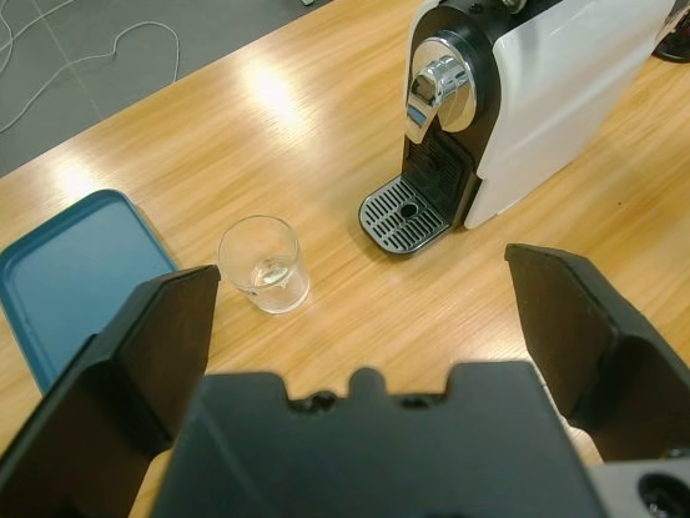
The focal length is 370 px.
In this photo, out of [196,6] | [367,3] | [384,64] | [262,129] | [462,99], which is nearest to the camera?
[462,99]

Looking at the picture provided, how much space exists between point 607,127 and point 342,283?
0.386 m

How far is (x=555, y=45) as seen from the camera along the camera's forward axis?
24.9 centimetres

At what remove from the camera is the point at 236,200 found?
1.484 feet

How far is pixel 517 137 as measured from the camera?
0.952ft

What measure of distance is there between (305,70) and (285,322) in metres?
0.358

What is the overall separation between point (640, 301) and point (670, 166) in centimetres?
18.8

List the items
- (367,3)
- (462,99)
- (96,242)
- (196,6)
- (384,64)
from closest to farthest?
(462,99) → (96,242) → (384,64) → (367,3) → (196,6)

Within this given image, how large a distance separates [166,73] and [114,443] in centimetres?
187.1

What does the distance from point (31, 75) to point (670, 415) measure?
90.20 inches

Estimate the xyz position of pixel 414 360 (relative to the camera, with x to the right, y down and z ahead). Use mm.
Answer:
(70, 100, 359)

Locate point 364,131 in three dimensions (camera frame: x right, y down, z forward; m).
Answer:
(0.026, -0.160, 0.487)

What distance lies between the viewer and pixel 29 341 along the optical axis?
39.0cm

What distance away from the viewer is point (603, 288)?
8.1 cm

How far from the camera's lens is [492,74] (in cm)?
24.5

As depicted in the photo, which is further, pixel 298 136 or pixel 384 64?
pixel 384 64

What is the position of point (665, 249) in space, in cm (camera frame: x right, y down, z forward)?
(35.0, -1.1, 39.3)

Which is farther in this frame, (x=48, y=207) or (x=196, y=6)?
(x=196, y=6)

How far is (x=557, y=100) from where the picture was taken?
0.935ft

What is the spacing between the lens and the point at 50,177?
0.480 meters

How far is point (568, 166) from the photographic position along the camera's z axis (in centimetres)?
44.7

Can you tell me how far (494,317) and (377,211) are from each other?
6.54 inches

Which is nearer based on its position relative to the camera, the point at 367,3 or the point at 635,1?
the point at 635,1
